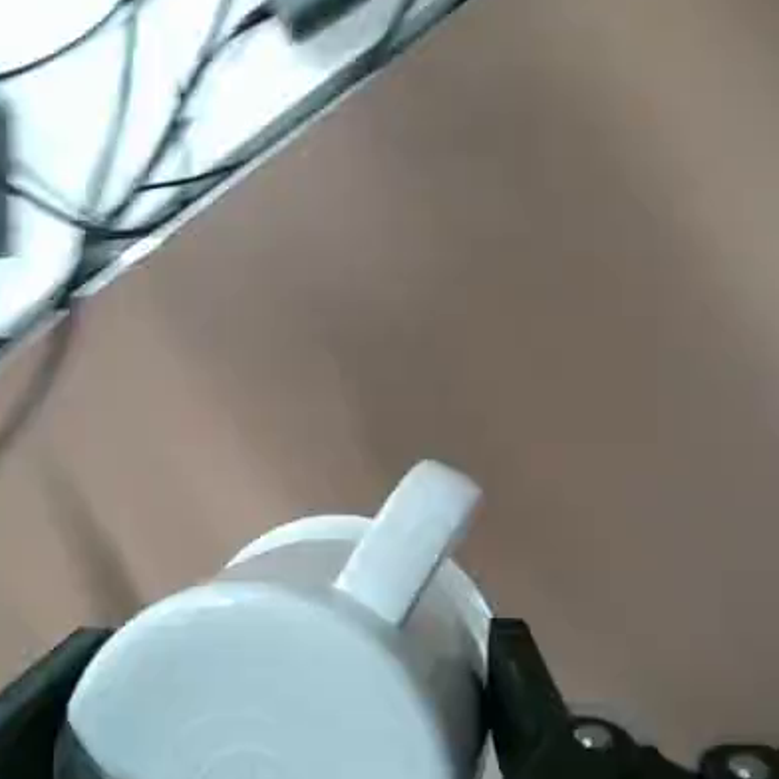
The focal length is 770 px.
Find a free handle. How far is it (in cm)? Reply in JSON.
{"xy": [426, 517], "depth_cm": 13.1}
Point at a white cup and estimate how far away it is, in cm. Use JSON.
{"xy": [285, 708], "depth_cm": 11.2}
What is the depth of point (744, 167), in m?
0.394
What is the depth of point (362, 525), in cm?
15.5
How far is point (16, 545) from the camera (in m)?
0.430
